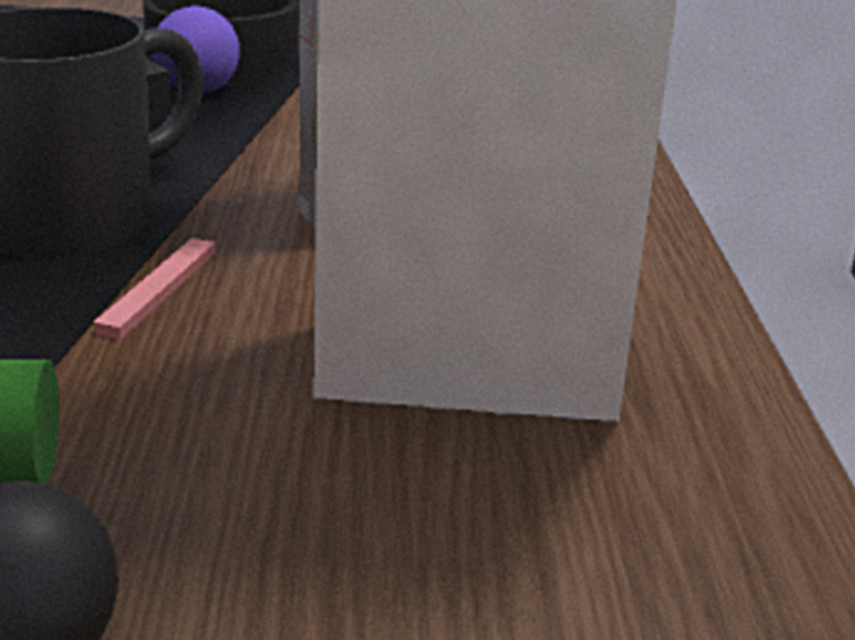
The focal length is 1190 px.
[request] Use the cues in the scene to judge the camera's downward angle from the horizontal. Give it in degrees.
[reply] 29
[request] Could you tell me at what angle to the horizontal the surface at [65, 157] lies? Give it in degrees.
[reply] 89
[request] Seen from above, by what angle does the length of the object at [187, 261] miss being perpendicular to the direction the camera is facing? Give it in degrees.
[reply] 73
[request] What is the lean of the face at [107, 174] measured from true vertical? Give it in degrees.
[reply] 1
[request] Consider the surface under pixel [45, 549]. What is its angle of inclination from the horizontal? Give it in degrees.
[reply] 38
